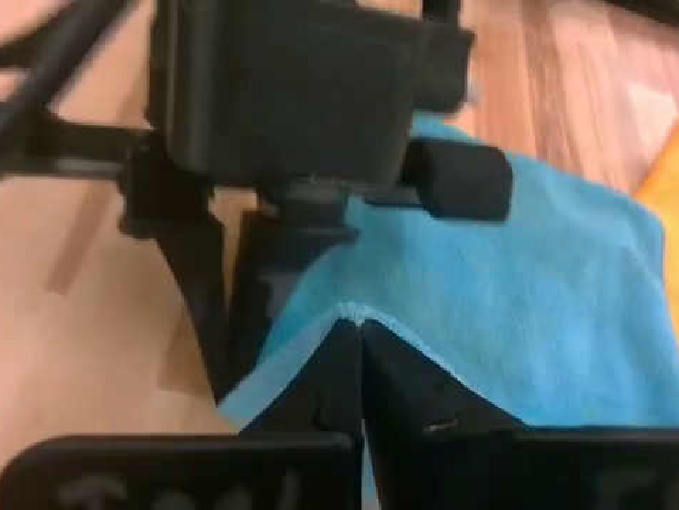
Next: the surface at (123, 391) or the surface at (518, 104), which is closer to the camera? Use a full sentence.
The nearer to the camera, of the surface at (123, 391) and the surface at (518, 104), is the surface at (123, 391).
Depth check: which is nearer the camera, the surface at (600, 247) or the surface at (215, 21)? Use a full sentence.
Between the surface at (600, 247) and the surface at (215, 21), the one that comes first in depth is the surface at (215, 21).
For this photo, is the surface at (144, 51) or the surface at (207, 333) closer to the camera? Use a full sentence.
Of the surface at (144, 51) and the surface at (207, 333), the shallower in depth is the surface at (207, 333).
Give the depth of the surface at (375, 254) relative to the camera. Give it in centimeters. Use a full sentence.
As far as I can tell, the surface at (375, 254) is 22.4 cm from the camera.
